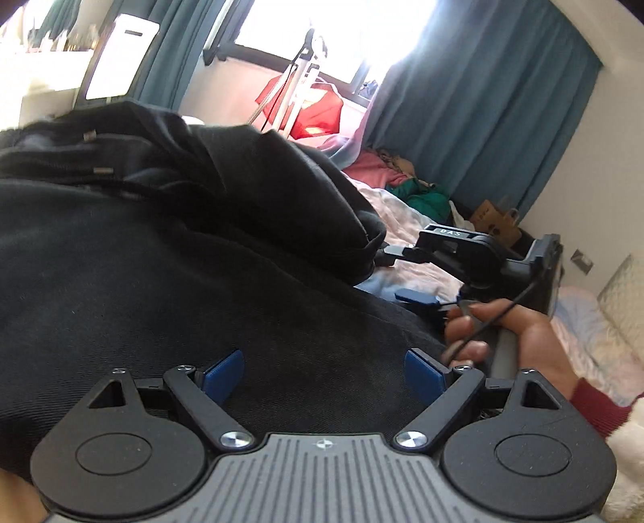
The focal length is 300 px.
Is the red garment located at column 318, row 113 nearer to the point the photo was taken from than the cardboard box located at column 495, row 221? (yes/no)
Yes
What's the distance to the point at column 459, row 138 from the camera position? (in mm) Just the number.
1624
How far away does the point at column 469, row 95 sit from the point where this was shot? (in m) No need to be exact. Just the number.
1.44
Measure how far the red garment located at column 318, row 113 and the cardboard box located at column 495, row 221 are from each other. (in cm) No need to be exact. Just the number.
126
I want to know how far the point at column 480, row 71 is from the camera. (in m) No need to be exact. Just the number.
1.34
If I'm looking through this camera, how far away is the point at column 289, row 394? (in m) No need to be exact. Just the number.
0.18
